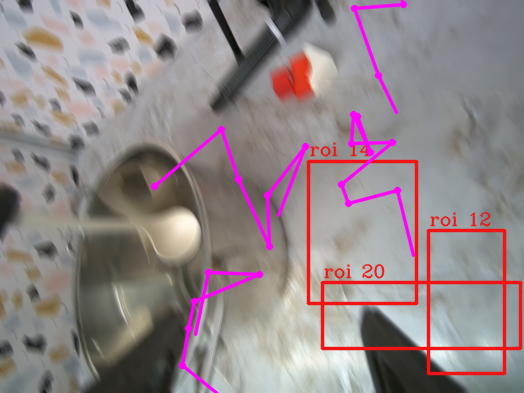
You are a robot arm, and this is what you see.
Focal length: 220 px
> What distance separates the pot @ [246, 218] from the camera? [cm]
26.0
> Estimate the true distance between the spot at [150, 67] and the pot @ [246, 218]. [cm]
58.5
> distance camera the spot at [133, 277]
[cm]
36.1
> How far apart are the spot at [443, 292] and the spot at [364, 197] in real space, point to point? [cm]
12.6
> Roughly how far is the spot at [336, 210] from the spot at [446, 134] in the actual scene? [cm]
15.0
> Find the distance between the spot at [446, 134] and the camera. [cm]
24.1
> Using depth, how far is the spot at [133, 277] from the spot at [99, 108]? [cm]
58.2
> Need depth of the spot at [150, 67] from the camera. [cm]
62.3
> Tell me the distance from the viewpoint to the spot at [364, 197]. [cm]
28.2
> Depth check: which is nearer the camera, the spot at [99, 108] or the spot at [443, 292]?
spot at [443, 292]
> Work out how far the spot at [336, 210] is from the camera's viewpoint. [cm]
30.0
